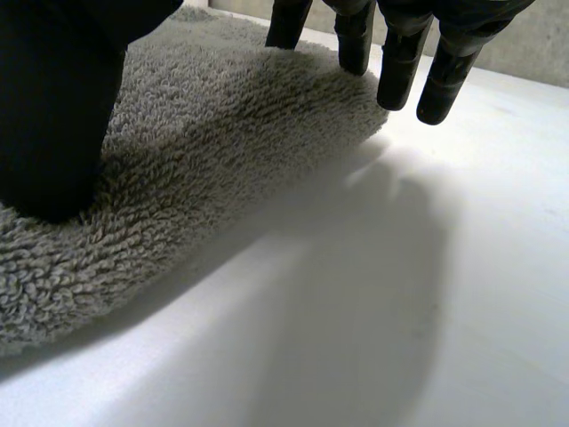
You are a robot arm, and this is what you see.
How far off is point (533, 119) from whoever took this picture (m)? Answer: 0.316
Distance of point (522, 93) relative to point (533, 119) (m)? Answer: 0.118
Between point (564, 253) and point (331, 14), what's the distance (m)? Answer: 0.628
